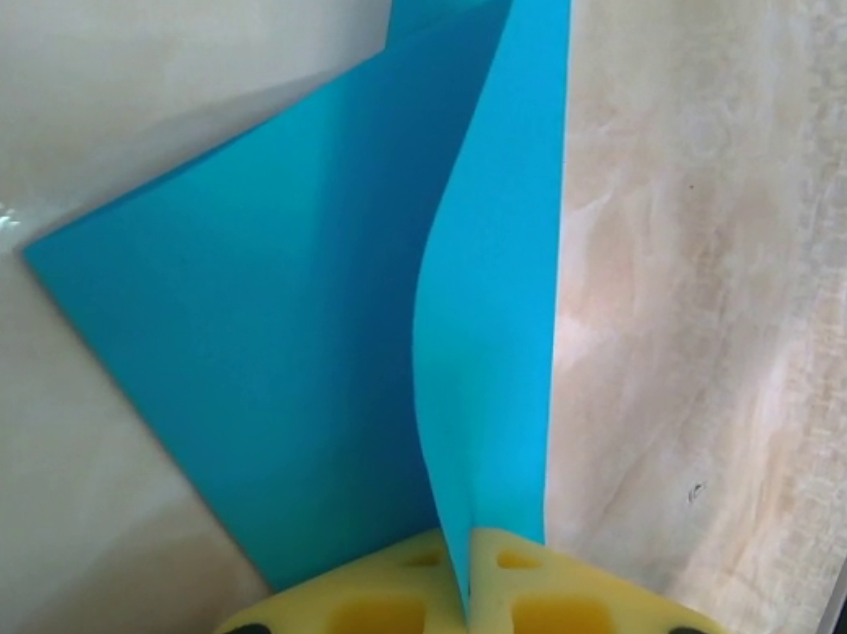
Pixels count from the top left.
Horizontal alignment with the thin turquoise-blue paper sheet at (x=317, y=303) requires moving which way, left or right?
left

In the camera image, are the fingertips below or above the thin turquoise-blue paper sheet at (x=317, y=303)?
below

